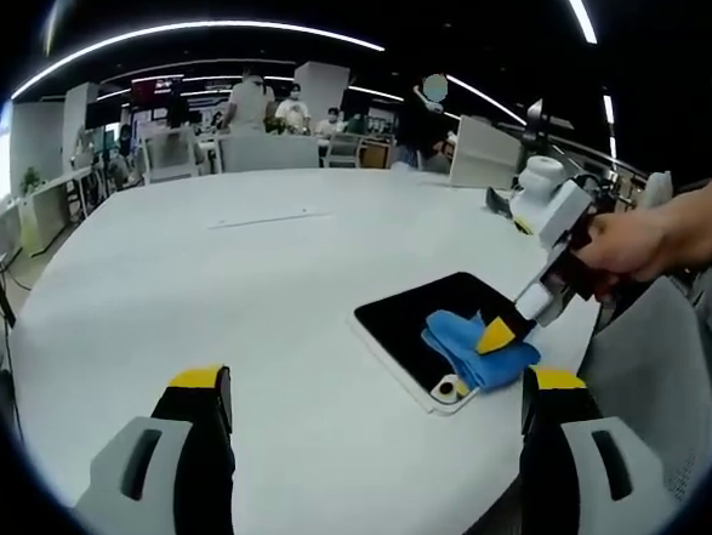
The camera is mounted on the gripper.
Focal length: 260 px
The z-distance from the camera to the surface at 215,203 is 673 millimeters.
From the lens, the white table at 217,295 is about 316 millimeters away.
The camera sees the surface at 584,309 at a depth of 347 millimeters.
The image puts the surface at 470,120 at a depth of 991 millimeters.
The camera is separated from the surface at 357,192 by 868 millimeters.
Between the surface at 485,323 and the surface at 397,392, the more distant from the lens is the surface at 485,323.
